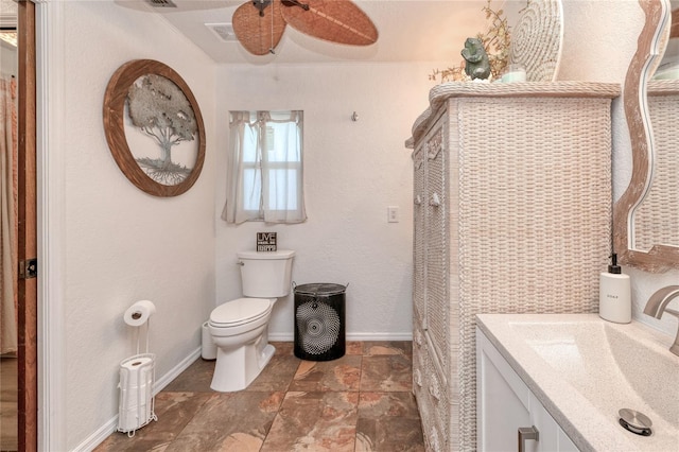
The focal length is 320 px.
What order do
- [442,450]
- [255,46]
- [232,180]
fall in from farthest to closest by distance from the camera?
[232,180] > [255,46] > [442,450]

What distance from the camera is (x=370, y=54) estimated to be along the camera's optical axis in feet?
8.32

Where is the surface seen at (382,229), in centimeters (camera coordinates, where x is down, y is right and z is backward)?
(3, 36, -275)

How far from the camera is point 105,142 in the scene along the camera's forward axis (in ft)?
5.44

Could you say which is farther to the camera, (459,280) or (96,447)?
(96,447)

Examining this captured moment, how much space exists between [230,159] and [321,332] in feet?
5.26

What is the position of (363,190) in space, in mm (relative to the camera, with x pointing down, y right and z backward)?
(-301, 202, -2746)

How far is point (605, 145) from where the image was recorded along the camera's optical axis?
3.49 ft

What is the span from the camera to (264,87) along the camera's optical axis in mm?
2754

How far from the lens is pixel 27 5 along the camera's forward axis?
133cm

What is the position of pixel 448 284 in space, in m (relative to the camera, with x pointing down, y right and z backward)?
(0.20, 0.37, -1.09)

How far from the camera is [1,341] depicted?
134cm

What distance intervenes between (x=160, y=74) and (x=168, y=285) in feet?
4.44

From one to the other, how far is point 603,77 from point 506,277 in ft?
2.55

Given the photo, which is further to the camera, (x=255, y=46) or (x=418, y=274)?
(x=255, y=46)

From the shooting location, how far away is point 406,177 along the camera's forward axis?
2711 millimetres

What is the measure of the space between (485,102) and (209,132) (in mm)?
2261

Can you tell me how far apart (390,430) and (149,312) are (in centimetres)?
140

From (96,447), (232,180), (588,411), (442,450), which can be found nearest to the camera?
(588,411)

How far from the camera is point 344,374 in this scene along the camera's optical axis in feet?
7.30

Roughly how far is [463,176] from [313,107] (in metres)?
1.97

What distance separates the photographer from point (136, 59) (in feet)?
6.09

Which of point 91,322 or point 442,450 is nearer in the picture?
point 442,450
